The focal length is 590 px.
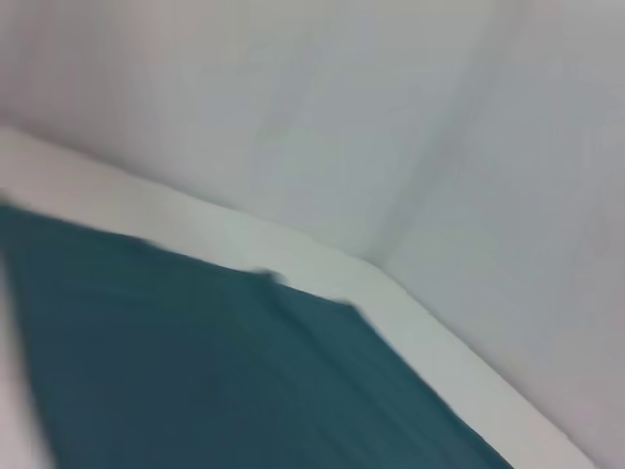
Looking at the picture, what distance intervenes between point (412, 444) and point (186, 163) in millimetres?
605

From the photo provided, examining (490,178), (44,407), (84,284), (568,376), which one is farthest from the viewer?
(490,178)

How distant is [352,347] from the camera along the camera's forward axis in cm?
76.2

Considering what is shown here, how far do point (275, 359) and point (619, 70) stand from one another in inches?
33.86

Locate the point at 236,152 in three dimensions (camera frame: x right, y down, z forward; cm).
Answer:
(-12.1, -14.9, 103.8)

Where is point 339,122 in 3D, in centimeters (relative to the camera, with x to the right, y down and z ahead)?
(6.2, -21.7, 111.2)

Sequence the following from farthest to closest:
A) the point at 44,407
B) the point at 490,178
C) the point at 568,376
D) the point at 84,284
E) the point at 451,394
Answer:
the point at 490,178, the point at 568,376, the point at 451,394, the point at 84,284, the point at 44,407

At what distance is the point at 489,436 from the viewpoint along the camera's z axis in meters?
0.76

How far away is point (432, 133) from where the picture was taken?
1233 millimetres

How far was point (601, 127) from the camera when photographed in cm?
106.7

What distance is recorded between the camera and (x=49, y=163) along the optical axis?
76.8 cm

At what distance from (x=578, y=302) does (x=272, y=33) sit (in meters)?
0.68

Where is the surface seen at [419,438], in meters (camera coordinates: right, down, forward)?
(0.118, 0.209, 0.626)

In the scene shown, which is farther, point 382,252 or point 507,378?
point 382,252

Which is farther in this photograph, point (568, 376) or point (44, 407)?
point (568, 376)

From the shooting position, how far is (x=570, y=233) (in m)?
1.06

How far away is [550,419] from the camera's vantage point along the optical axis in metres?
0.99

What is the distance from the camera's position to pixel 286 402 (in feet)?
1.75

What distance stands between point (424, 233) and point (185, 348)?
86.7 centimetres

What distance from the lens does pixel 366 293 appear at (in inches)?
41.78

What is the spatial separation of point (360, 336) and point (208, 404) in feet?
1.28

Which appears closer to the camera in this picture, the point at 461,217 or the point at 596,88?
the point at 596,88

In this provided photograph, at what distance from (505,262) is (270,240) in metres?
0.46
